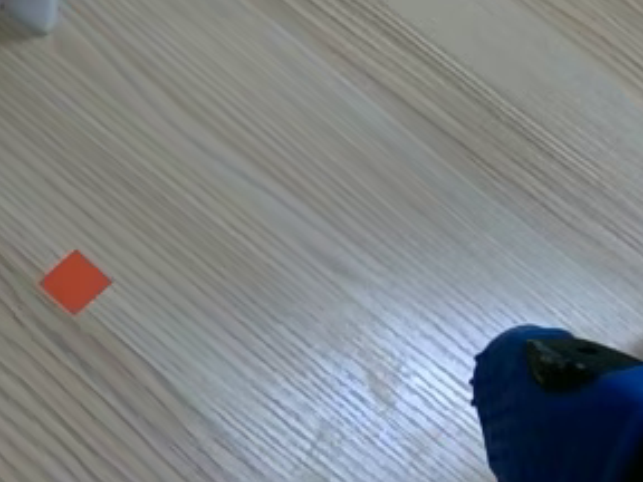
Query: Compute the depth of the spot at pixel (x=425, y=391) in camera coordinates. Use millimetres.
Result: 340 millimetres or so.
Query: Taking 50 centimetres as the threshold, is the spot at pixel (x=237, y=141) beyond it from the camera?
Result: no
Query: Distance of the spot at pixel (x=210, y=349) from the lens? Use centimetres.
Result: That's 32.3 centimetres.
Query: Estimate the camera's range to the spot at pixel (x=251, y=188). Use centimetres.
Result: Approximately 35.6 centimetres.
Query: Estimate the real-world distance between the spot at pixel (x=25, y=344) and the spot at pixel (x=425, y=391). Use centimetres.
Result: Estimated: 15.2 centimetres.
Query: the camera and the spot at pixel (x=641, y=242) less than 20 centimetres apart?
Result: no
